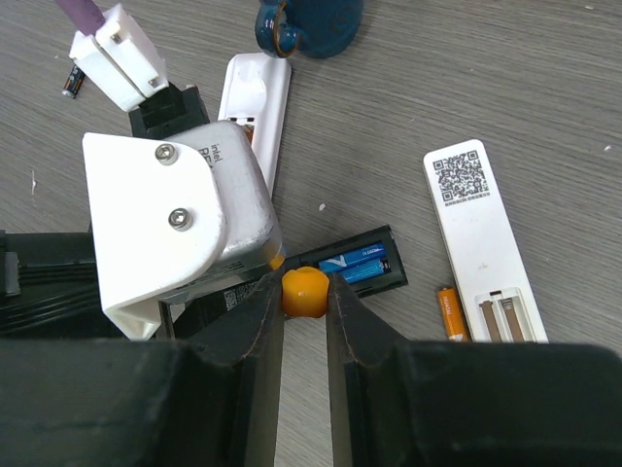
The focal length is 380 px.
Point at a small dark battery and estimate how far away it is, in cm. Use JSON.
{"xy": [70, 81], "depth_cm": 34.3}
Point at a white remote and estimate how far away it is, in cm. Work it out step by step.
Position in the image: (480, 243)
Edge pixels: (449, 260), (514, 238)
Apparent size = sqrt((514 - 449)^2 + (260 - 238)^2) = 69 px
Actual size: about 3.7 cm
Depth = focal length * actual size / apparent size = 380 * 3.7 / 69 = 20.4 cm
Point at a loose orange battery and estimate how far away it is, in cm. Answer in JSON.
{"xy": [450, 311], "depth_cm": 21.9}
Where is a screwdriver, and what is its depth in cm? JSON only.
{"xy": [305, 290], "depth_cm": 12.3}
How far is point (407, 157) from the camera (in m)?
0.252
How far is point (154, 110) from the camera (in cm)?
10.7
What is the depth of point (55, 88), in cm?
36.0
